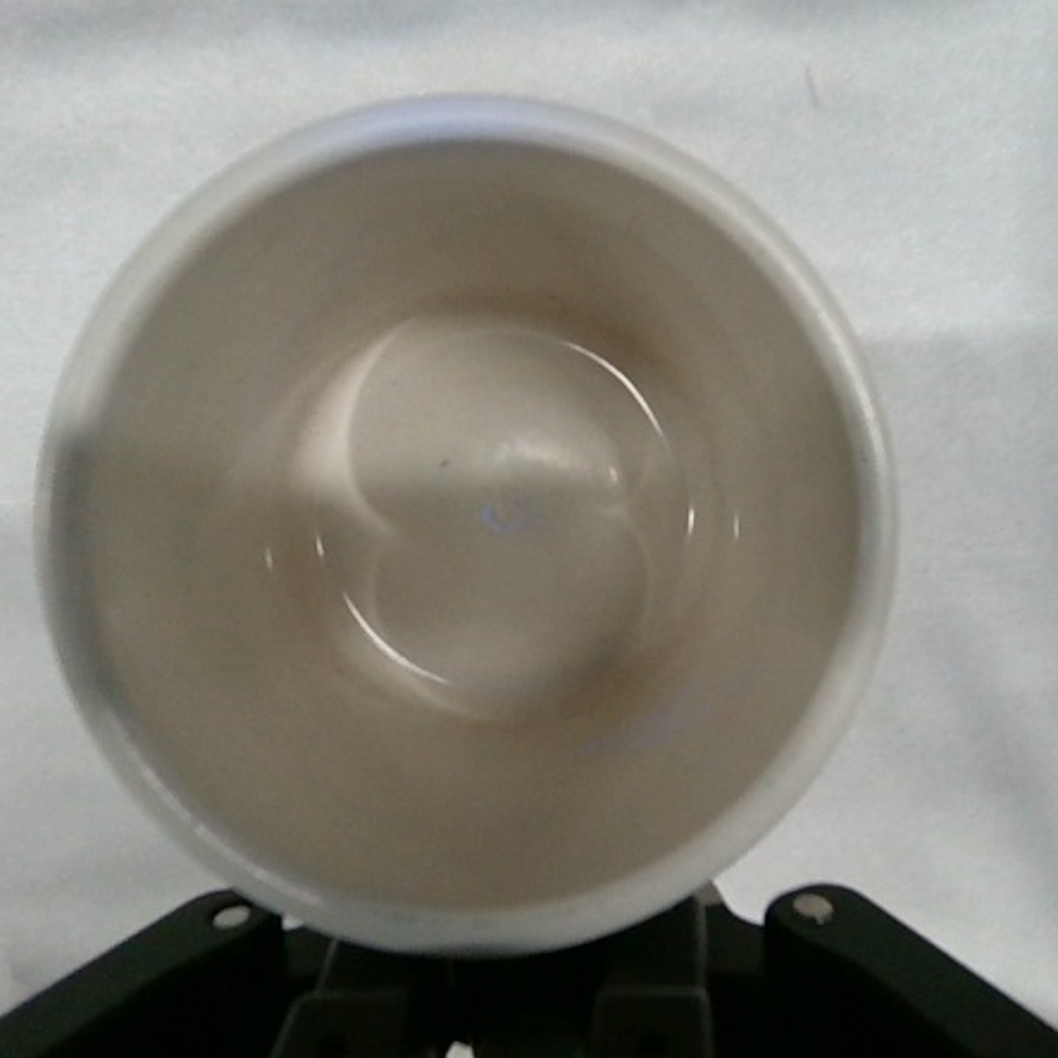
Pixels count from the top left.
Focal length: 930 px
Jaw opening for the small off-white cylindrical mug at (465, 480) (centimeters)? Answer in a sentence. To grasp the small off-white cylindrical mug at (465, 480), the gripper must open about 10.8 centimeters.
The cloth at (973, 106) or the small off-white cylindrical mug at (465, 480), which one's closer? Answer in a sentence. Of the small off-white cylindrical mug at (465, 480) and the cloth at (973, 106), the one in front from the camera's view is the small off-white cylindrical mug.
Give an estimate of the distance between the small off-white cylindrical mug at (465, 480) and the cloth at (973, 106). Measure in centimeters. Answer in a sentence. The distance of the small off-white cylindrical mug at (465, 480) from the cloth at (973, 106) is about 18.3 centimeters.
